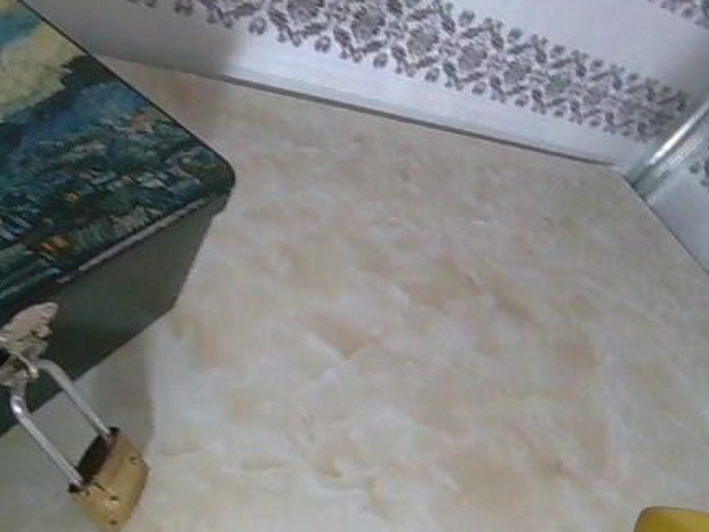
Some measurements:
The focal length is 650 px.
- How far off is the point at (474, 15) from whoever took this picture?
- 0.57 m.
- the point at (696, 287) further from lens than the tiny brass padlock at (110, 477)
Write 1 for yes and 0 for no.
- 1
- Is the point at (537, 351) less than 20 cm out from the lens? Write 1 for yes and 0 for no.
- 0
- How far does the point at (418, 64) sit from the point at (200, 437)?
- 0.42 m.
